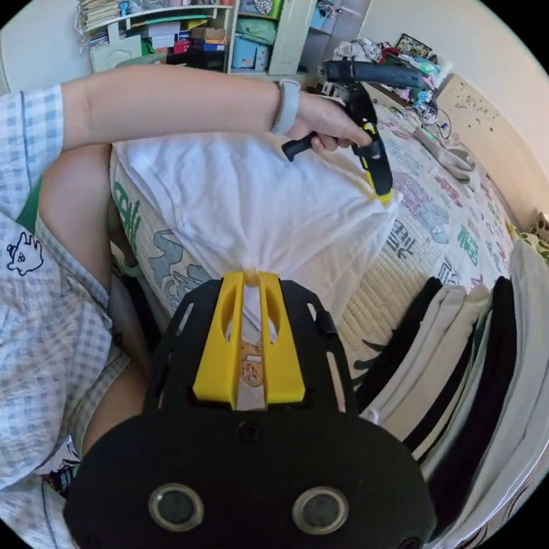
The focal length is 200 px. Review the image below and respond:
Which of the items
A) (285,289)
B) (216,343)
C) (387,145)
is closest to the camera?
(216,343)

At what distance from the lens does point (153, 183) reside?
22.7cm

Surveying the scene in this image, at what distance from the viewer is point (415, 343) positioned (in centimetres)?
18.3

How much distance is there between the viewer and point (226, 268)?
0.21m

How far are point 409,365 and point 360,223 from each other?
0.660 feet

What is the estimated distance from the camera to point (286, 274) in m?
0.22

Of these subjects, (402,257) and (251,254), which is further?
(402,257)

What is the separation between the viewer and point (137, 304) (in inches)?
21.38

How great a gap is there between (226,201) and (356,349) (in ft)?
0.76

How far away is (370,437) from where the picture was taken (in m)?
0.04

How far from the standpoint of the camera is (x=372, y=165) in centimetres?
21.7

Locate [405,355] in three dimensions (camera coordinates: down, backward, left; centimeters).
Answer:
(8.8, -18.5, -14.7)

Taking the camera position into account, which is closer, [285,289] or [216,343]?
[216,343]

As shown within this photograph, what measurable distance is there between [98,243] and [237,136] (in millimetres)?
351

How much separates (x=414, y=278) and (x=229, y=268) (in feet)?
0.87

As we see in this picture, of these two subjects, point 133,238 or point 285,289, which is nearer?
point 285,289

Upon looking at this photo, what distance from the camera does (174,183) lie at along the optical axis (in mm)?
229

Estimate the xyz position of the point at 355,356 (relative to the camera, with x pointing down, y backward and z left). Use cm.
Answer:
(8.7, -19.6, -8.9)

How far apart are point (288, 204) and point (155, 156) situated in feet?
0.70

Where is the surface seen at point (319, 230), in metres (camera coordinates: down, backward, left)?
(-0.057, -0.250, -0.059)

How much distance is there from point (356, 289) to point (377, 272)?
0.158 feet

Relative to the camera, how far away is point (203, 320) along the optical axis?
0.08m

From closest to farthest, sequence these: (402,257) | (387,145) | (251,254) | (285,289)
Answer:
(285,289) < (251,254) < (402,257) < (387,145)
